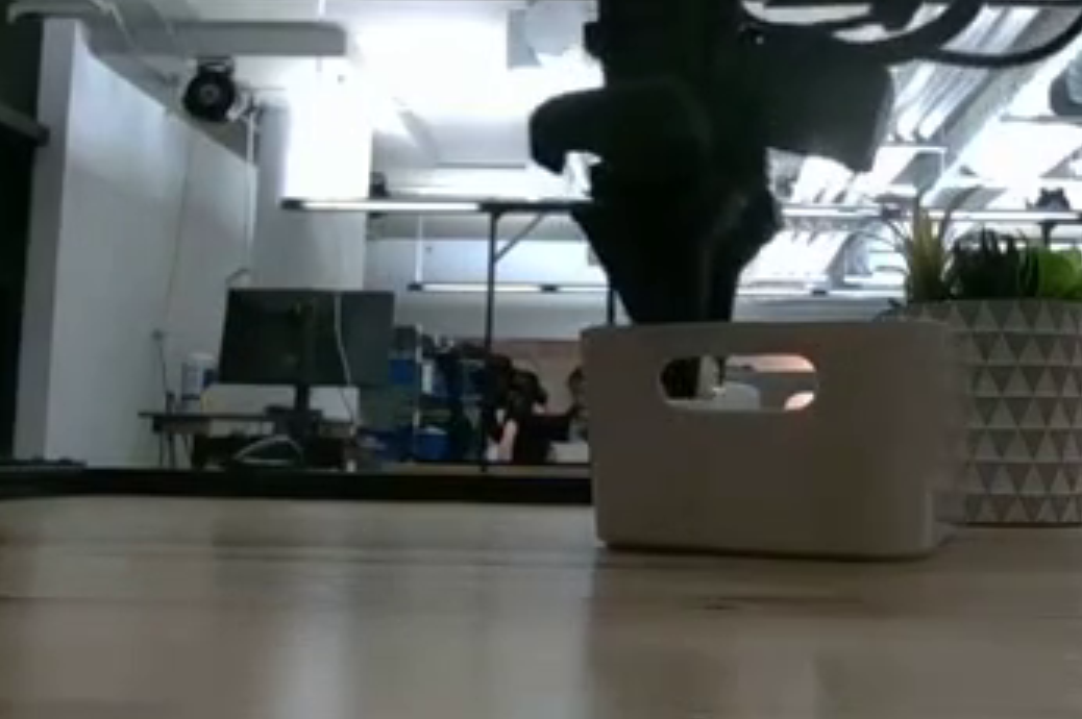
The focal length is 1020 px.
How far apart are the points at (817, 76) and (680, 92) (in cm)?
8.0
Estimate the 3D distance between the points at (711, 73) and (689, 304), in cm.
8.6
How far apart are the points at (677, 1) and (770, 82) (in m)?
0.049
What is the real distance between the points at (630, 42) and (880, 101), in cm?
9.6
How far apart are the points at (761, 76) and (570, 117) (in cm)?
8.7
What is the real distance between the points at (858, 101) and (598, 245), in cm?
10.6
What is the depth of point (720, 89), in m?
0.372
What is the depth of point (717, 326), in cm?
41.9
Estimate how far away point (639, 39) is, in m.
0.383
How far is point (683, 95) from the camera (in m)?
0.309
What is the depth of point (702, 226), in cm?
35.8
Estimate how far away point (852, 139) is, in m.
0.365
